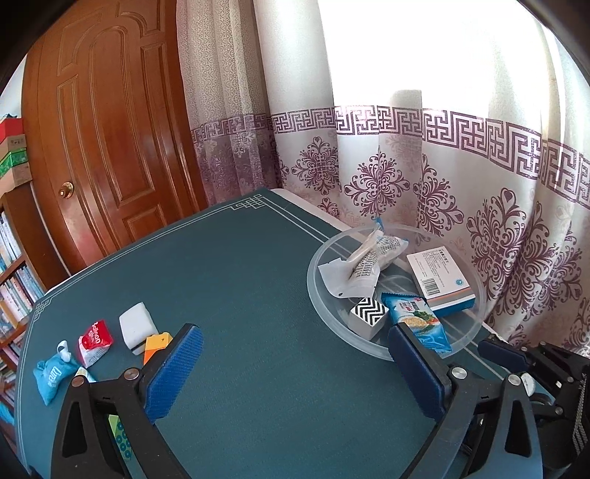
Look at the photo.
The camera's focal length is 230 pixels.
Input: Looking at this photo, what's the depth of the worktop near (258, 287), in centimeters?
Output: 30.2
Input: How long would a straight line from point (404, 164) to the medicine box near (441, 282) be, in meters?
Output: 0.226
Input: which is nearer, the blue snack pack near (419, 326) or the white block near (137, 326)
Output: blue snack pack
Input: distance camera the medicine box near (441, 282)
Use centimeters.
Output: 23.5
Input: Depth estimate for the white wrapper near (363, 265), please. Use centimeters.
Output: 25.5
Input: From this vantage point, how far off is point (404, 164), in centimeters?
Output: 34.5
